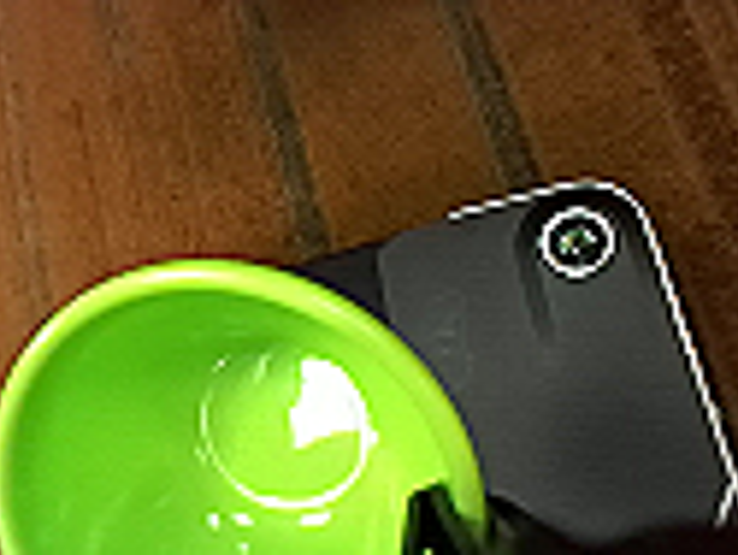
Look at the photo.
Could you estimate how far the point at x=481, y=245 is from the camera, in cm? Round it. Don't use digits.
forty-six centimetres
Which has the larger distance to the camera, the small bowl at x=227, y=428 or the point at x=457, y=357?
the point at x=457, y=357
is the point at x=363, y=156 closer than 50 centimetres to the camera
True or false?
false
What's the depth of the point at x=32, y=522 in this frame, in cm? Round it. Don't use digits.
sixteen centimetres
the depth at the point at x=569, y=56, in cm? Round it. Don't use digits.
seventy-two centimetres
